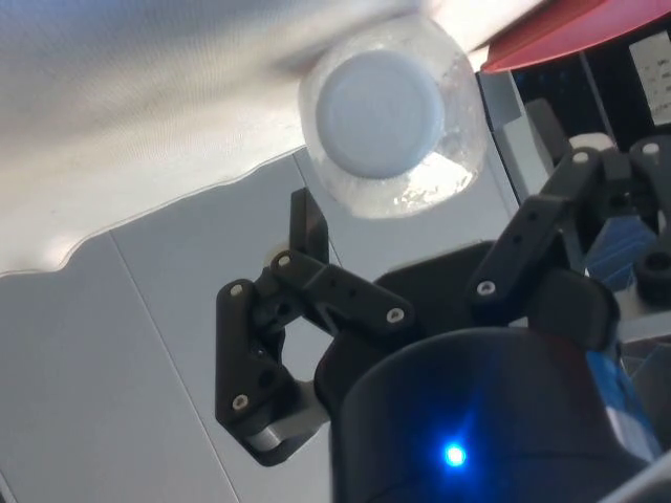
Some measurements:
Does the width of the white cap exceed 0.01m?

yes

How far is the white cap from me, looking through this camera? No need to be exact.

0.16m

